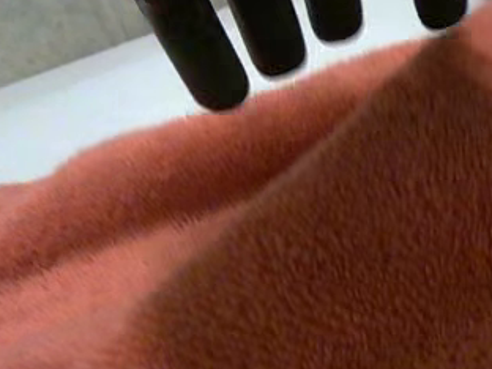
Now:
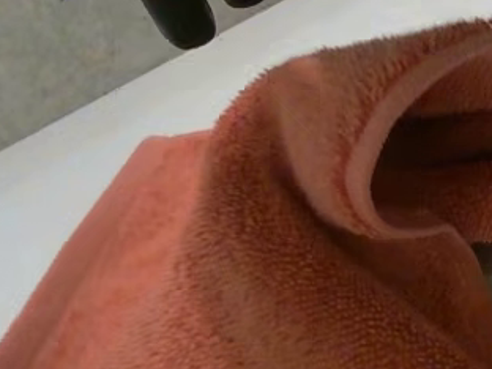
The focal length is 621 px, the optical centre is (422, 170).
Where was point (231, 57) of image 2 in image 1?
[19, 104]
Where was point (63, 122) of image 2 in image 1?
out of view
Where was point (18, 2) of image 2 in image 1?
out of view
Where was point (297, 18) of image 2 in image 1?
[103, 69]
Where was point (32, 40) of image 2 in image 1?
out of view
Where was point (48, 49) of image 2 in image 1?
out of view
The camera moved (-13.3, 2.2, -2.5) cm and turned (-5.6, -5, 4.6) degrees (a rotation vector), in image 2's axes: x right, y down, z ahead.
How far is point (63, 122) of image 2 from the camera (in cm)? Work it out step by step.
Match in image 1: out of view, so can't triangulate
Estimated depth ~ 61.3 cm
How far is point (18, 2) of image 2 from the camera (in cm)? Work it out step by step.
Match in image 1: out of view, so can't triangulate
Estimated depth ~ 58.1 cm
